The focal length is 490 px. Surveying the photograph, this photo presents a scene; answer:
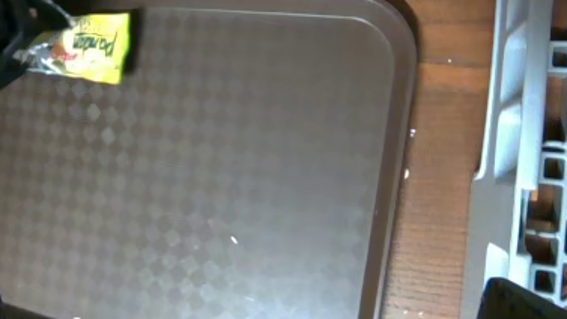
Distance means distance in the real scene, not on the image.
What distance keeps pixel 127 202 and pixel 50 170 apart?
0.269 ft

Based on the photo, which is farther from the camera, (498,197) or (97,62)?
(97,62)

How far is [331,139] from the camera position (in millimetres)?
352

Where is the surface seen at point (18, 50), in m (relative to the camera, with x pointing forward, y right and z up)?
(0.310, -0.179, 0.074)

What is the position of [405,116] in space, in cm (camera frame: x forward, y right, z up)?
(34.0, 8.1, 2.9)

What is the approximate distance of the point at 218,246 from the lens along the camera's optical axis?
370mm

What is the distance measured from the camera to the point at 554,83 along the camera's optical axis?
1.022ft

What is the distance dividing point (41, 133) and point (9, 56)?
11.9cm

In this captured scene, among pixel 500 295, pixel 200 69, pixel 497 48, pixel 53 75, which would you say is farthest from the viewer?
pixel 53 75

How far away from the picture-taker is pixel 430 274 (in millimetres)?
337

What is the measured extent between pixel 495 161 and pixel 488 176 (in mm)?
16

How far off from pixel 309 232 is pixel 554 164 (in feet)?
0.517

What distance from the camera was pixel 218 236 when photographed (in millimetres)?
370

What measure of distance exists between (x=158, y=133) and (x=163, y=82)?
0.136ft

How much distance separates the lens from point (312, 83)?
357 mm

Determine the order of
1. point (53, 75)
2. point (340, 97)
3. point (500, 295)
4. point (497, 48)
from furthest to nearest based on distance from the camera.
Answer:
point (53, 75), point (340, 97), point (497, 48), point (500, 295)

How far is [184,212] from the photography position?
0.377m

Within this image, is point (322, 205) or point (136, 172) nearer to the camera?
point (322, 205)

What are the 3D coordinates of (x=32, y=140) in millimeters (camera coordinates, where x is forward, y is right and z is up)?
(412, -224, 17)

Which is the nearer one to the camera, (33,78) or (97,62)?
(97,62)

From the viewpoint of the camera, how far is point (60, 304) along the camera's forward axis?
1.318 ft

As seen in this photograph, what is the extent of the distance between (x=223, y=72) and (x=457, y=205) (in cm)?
19.0

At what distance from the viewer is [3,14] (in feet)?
0.978
